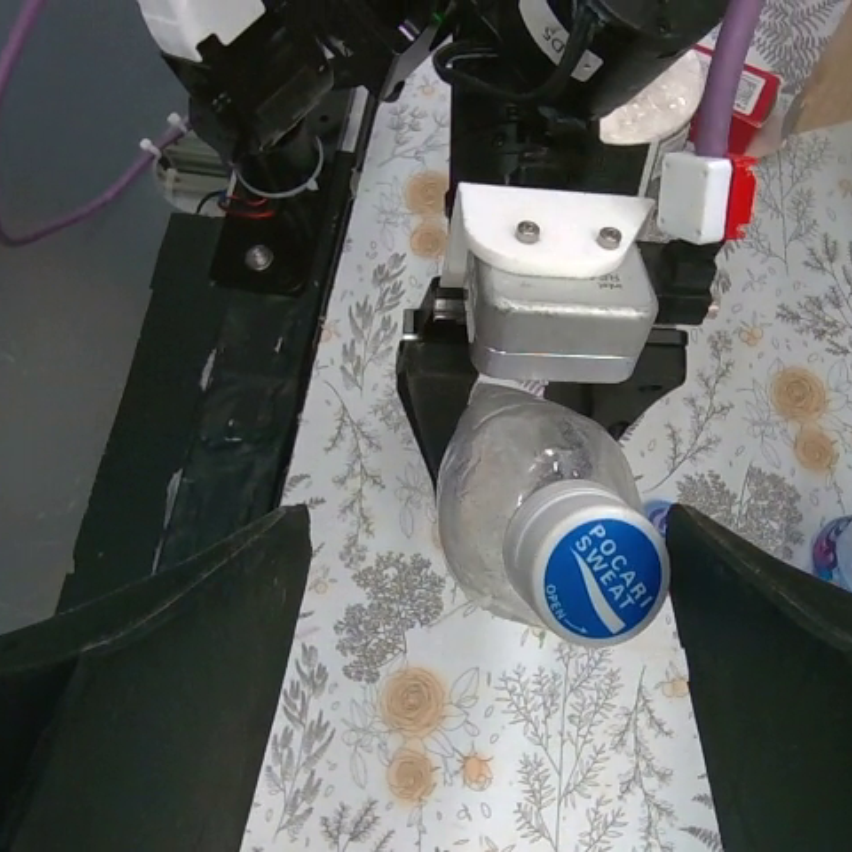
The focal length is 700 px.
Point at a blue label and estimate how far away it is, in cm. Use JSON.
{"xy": [604, 577], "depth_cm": 13.8}
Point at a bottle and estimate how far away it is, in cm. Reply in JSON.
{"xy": [549, 542], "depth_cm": 13.7}
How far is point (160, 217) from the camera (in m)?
0.52
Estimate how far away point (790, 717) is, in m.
0.09
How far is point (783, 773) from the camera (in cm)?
8.9
